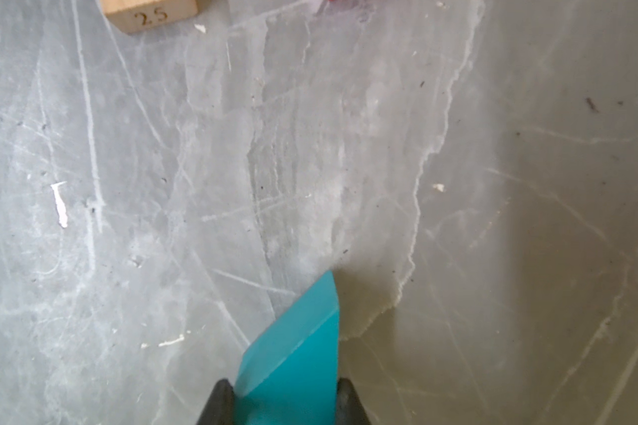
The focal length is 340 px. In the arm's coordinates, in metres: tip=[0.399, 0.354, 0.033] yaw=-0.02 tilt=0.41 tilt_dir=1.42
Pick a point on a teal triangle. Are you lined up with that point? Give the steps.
Teal triangle: pixel (285, 387)
Going straight down, the gripper lands at: (271, 397)
Error right in the image ~ 0.003 m
Error up in the image ~ 0.010 m
Image right, in the arm's axes = (cos(yaw), sin(yaw)) = (cos(-0.02), sin(-0.02)) = (1.000, -0.020)
Image up, in the arm's axes = (-sin(yaw), cos(yaw)) = (0.020, 1.000)
Move = error right * image right + error up * image up = 0.003 * (1.000, -0.020) + 0.010 * (0.020, 1.000) = (0.003, 0.010) m
New position = tip + move = (0.399, 0.354) + (0.003, 0.010) = (0.402, 0.364) m
Length of the move = sqrt(0.003**2 + 0.010**2) = 0.010 m
Lined up (within 0.02 m)? 0.010 < 0.02, so yes
